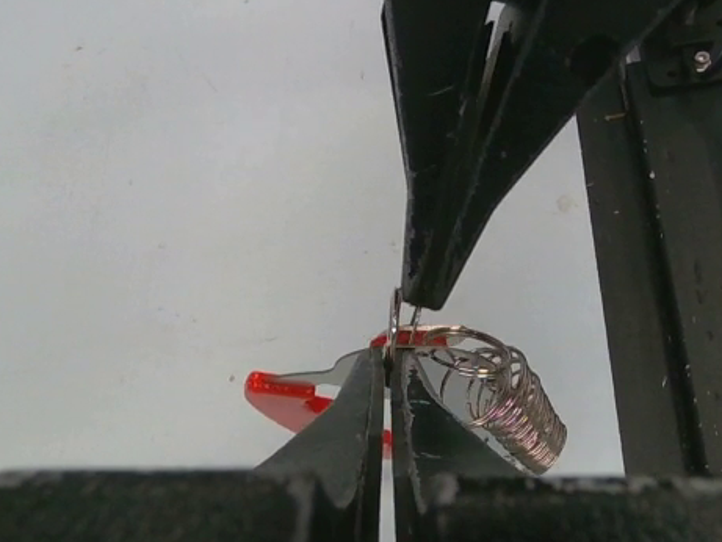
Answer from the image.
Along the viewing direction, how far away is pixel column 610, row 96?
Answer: 17.7 inches
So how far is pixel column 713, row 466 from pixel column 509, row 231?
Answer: 7.4 inches
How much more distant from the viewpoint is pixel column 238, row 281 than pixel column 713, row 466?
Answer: 5.5 inches
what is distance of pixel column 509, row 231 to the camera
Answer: 16.4 inches
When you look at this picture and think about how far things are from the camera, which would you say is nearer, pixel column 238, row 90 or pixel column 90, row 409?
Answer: Pixel column 90, row 409
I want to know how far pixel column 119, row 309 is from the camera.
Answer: 18.7 inches
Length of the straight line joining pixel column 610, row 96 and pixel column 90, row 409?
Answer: 17.5 inches
